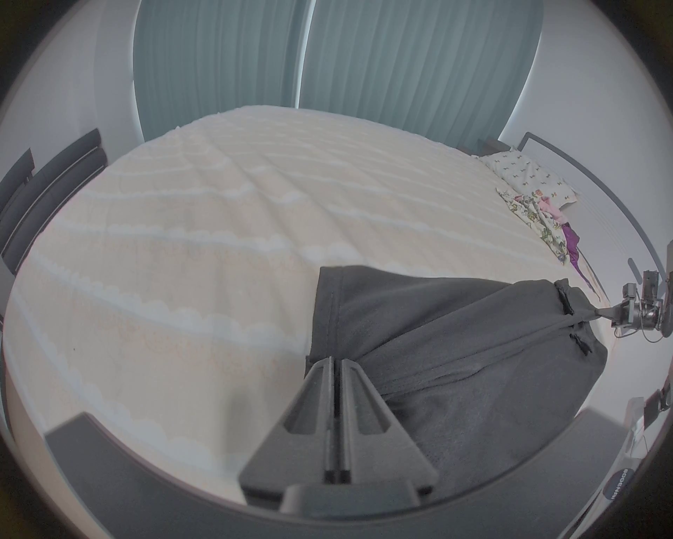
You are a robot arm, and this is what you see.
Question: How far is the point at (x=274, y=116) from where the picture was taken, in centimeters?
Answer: ~56.2 centimeters

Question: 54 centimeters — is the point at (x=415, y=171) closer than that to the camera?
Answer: Yes

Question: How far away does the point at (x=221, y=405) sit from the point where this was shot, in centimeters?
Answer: ~7.5 centimeters

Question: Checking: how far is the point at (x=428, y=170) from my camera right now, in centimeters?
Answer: ~40.6 centimeters

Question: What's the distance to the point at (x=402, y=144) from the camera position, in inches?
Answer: ~22.3 inches

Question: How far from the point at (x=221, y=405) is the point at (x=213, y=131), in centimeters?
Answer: ~61.1 centimeters

